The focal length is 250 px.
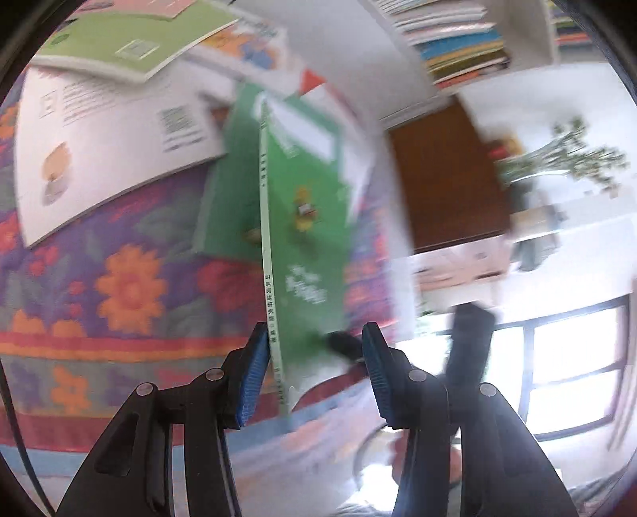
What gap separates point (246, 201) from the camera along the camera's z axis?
20.2 cm

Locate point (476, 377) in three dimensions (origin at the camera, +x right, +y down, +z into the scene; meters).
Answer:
(0.154, 0.105, 0.182)

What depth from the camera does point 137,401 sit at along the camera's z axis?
0.056m

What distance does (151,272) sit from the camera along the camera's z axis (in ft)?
0.445

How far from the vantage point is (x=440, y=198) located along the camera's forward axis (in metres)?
0.491

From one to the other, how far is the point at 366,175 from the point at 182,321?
344mm

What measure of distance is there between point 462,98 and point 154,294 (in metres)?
0.721

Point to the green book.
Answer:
(306,254)

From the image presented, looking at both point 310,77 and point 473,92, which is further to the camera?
point 473,92

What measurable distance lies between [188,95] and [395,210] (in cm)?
41.9

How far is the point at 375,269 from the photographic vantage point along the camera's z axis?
0.355m

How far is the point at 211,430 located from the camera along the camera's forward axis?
0.171ft

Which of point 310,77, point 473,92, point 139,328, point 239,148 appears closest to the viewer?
point 139,328

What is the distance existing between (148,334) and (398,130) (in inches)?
26.96

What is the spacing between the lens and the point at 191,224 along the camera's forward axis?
16.2cm

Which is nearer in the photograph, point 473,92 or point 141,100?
point 141,100

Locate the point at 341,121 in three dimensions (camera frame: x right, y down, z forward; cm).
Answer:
(4.1, -23.4, 34.2)

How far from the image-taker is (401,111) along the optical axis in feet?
1.692
